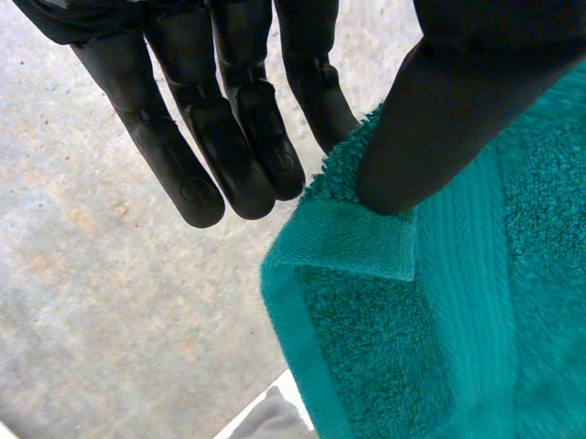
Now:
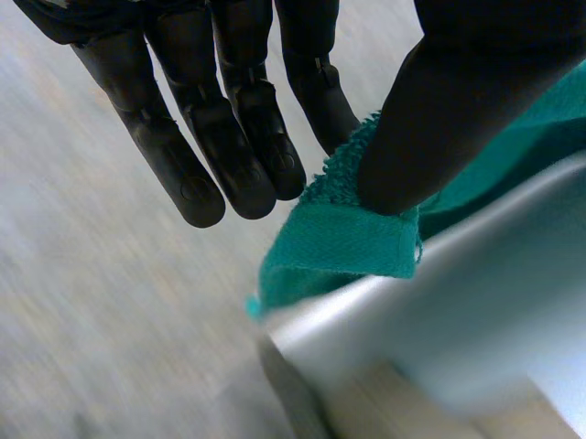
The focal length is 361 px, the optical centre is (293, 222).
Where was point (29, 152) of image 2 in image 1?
[70, 263]
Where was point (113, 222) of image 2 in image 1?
[140, 305]
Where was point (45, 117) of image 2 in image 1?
[78, 236]
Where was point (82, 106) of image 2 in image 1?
[105, 223]
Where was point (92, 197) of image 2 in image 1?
[122, 289]
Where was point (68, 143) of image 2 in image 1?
[98, 252]
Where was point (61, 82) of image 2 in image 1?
[87, 208]
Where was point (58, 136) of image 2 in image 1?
[89, 249]
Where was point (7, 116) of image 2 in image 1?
[50, 240]
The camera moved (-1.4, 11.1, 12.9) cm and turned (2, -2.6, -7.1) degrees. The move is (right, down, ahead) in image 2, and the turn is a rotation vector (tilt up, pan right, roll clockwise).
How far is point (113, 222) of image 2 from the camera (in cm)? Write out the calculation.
In image 1: (140, 305)
Lens distortion: small
Corrected for the turn = (140, 305) rotated by (-2, 2.6, 7.1) degrees = (148, 298)
Shift in y = 298 - 222 = 76 px
Pixels from centre = 298 - 222 = 76 px
Depth = (focal length * move down - pixels from centre * move ahead) / shift = (361 * 11.1 - 76 * 12.9) / 76 = (4007.1 - 980.4) / 76 = 3026.7 / 76 = 39.8 cm
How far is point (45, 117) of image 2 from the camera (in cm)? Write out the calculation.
In image 1: (78, 236)
Lens distortion: small
Corrected for the turn = (78, 236) rotated by (-2, 2.6, 7.1) degrees = (99, 223)
Shift in y = 223 - 117 = 106 px
Pixels from centre = 223 - 222 = 1 px
Depth = (focal length * move down - pixels from centre * move ahead) / shift = (361 * 11.1 - 1 * 12.9) / 106 = (4007.1 - 12.9) / 106 = 3994.2 / 106 = 37.7 cm
